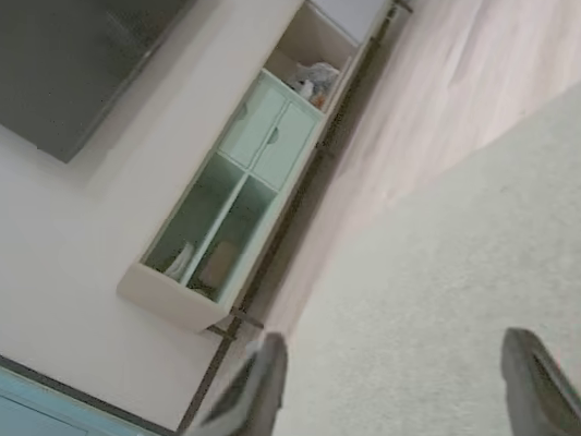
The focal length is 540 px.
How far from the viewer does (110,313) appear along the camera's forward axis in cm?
212.7

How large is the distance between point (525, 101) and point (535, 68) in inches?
4.64

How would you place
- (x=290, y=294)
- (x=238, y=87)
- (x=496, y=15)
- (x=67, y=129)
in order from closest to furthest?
(x=496, y=15) < (x=290, y=294) < (x=67, y=129) < (x=238, y=87)

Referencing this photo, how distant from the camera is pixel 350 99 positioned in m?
3.023

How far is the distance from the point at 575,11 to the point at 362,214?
0.833 m

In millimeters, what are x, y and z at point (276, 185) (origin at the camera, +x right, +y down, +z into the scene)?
(-50, -122, 2212)

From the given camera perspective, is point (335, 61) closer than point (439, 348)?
No

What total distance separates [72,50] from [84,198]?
1.876 feet

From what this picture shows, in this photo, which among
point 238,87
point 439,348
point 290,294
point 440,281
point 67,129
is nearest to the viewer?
point 439,348

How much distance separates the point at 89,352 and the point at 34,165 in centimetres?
72.8

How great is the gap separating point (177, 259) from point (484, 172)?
6.117 ft

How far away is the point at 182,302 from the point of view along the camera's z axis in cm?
208.1

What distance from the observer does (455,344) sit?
0.241 m

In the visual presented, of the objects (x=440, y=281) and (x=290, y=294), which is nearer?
(x=440, y=281)

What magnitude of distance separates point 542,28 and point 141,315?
169.0 centimetres

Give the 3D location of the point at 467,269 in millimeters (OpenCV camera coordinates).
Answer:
(93, 26, 274)

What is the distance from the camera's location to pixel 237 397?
8.9cm

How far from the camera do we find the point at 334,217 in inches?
79.89

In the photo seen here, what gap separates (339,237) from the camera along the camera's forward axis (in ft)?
6.090

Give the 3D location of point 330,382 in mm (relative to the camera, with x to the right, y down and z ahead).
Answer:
(26, 111, 355)

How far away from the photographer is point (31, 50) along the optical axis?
227.3 centimetres

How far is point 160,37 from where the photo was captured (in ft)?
8.251

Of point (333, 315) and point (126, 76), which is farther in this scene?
point (126, 76)
